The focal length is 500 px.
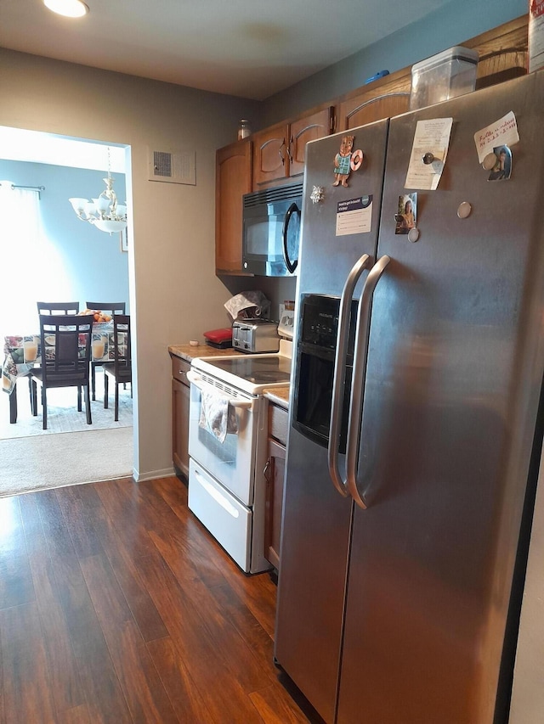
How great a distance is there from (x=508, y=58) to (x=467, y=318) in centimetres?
94

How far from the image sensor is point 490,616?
1.00m

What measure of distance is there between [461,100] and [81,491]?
9.78 feet

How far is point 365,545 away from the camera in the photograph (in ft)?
4.32

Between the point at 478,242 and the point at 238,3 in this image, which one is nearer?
the point at 478,242

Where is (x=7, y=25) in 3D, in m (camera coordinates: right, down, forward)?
(-1.22, -1.55, 2.28)

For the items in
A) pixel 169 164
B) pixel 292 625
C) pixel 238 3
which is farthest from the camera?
pixel 169 164

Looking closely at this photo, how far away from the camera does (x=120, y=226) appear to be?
4.96 m

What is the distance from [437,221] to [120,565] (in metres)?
2.10

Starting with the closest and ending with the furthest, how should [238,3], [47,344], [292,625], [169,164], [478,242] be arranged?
1. [478,242]
2. [292,625]
3. [238,3]
4. [169,164]
5. [47,344]

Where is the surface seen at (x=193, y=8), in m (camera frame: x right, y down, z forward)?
(-0.33, -1.49, 2.09)

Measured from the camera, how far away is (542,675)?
0.98m

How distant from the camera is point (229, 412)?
226cm

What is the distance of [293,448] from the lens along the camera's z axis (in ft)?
5.24

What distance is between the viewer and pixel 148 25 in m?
2.25

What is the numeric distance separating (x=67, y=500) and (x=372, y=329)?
2485 mm

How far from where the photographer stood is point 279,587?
1.73 m

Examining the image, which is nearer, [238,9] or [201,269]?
[238,9]

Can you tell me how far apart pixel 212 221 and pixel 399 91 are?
1705 millimetres

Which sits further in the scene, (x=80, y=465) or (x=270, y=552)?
(x=80, y=465)

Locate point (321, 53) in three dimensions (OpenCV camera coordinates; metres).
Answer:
(0.25, -1.55, 2.49)

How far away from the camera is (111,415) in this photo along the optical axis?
15.6 feet

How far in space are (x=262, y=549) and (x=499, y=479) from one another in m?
1.54
